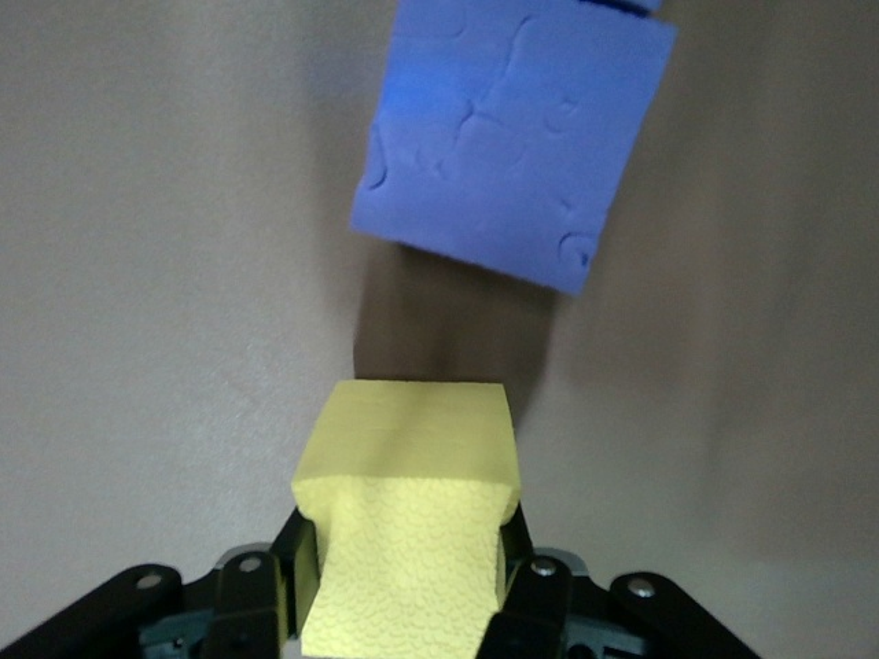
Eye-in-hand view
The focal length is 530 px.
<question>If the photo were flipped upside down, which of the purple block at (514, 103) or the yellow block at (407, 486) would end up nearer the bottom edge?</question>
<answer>the purple block</answer>
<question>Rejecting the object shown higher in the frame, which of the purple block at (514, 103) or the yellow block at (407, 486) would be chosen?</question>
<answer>the yellow block</answer>
